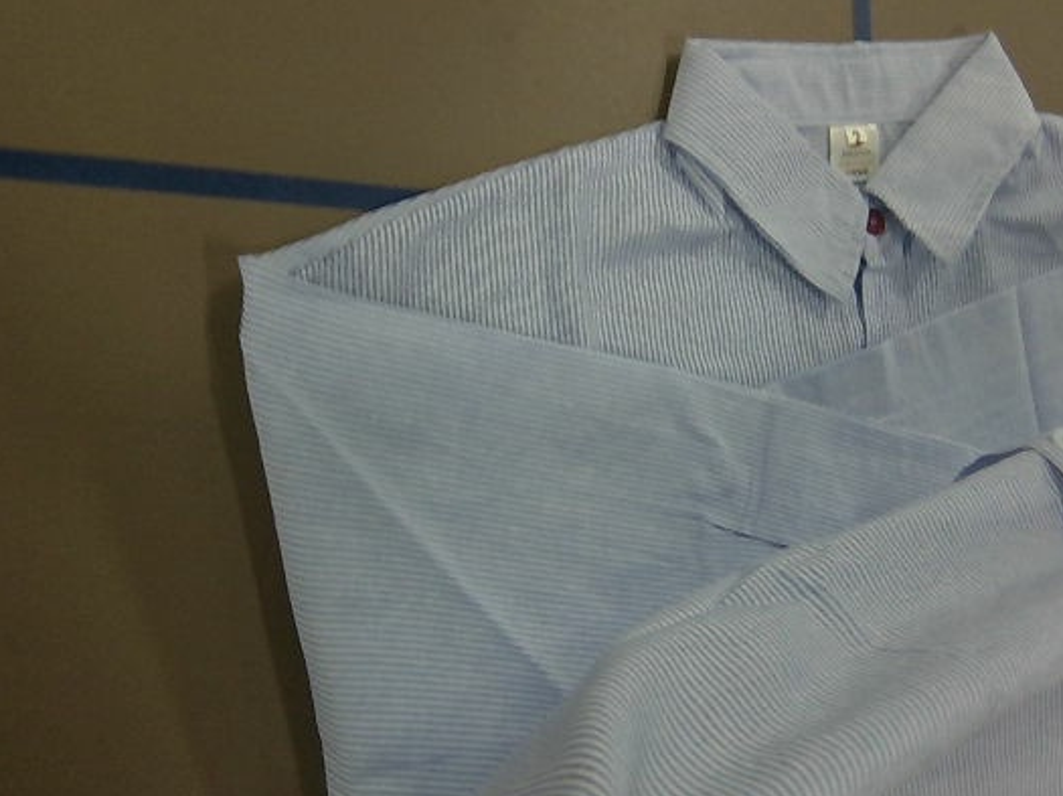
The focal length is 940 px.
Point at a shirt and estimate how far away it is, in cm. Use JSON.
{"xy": [523, 434], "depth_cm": 35.7}
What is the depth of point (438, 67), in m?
0.352
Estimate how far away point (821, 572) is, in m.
0.275
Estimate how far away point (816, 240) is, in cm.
40.0
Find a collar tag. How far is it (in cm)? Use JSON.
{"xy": [851, 140], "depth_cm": 41.3}
